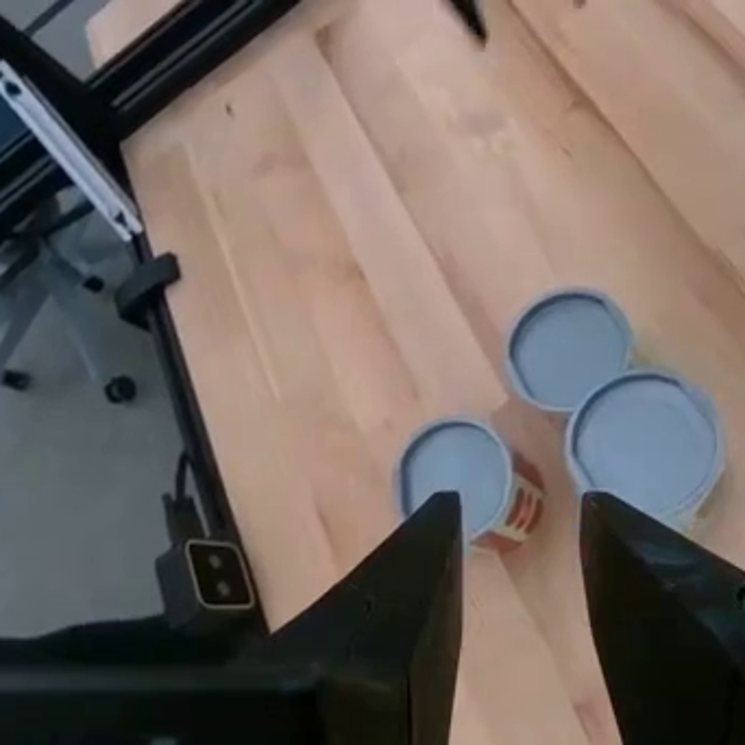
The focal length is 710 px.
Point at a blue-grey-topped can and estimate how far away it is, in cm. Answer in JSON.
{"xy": [571, 334], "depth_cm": 35.0}
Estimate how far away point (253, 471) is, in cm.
46.4
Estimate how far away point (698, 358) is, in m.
0.377
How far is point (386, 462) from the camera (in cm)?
42.9
